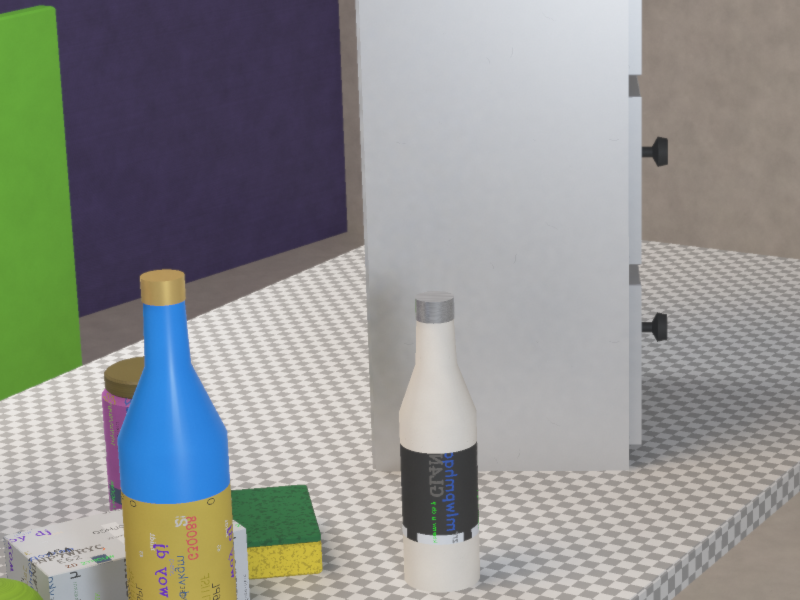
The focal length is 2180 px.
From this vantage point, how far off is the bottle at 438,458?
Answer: approx. 1.66 m
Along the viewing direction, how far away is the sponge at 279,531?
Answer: approx. 1.73 m
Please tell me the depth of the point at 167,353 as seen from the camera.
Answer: approx. 1.48 m
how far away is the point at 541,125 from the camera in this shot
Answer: approx. 1.85 m
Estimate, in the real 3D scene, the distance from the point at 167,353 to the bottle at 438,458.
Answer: approx. 0.28 m
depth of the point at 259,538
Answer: approx. 1.72 m
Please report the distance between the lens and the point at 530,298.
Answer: approx. 1.89 m
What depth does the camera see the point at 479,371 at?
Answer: approx. 1.92 m
